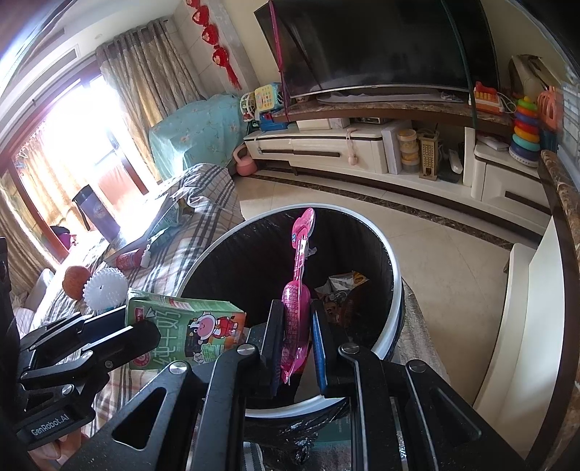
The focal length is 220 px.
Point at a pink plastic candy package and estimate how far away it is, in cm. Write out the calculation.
Location: (294, 295)
Edge pixels: (282, 295), (310, 296)
Size in pixels = √((310 − 282)² + (296 − 295)²) = 28 px
Real size ≈ 1.5 cm
Distance = focal length × real size / size in pixels = 220 × 1.5 / 28 = 11.8 cm
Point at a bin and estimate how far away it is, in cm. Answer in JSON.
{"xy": [246, 269], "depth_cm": 25.2}
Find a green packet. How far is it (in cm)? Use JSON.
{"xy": [198, 329], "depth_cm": 12.7}
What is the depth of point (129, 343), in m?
0.088
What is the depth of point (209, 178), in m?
0.576
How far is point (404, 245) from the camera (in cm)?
76.6
